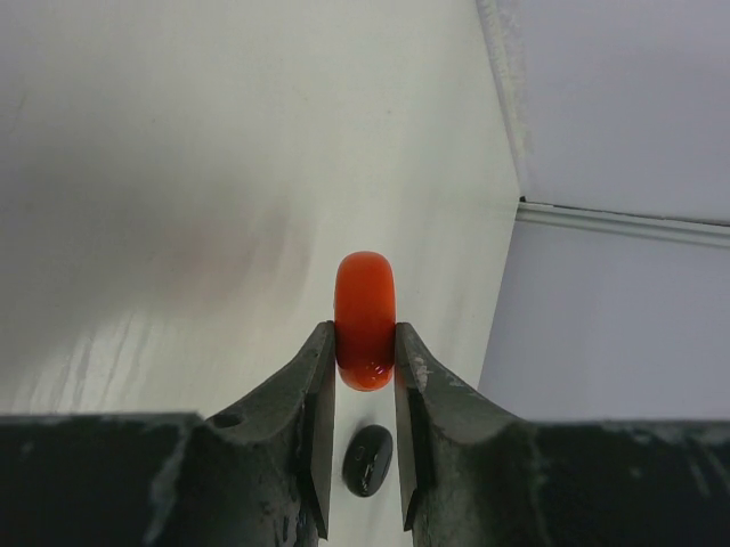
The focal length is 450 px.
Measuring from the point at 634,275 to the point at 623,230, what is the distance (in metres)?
0.079

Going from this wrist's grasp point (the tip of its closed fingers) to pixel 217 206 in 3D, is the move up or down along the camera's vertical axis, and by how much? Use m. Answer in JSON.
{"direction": "up", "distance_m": 0.042}

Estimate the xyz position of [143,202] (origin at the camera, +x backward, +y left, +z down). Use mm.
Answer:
(-128, 66, -20)

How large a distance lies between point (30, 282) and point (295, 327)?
121mm

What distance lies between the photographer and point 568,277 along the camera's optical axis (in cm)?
80.1

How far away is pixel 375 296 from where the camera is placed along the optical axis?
5.20 inches

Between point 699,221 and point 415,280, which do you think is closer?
point 415,280

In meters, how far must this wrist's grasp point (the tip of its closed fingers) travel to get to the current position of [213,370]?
0.063

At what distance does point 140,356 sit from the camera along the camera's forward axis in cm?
13.7

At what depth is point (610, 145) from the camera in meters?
0.549

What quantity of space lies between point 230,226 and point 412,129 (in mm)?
174

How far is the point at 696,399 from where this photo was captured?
69.3 centimetres

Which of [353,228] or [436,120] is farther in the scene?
[436,120]

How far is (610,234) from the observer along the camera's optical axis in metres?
0.783

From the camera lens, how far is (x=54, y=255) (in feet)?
0.357

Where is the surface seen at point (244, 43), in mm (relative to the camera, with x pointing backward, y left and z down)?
(-151, 44, -79)

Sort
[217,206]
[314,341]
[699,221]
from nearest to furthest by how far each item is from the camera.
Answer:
1. [314,341]
2. [217,206]
3. [699,221]

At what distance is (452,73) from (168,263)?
28.7 cm

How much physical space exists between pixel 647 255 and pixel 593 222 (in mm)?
103

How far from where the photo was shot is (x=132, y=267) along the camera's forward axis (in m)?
0.129

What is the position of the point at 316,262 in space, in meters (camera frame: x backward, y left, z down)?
(-0.220, 0.028, -0.005)

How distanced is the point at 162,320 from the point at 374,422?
229mm

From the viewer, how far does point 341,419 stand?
3.62 inches

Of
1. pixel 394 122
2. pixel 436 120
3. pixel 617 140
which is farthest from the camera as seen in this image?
pixel 617 140

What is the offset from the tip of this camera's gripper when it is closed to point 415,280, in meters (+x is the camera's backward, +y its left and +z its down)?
(-0.215, -0.038, -0.012)

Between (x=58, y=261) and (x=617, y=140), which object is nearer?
(x=58, y=261)

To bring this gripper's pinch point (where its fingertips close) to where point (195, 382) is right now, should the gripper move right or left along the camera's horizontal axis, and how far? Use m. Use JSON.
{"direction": "left", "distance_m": 0.062}
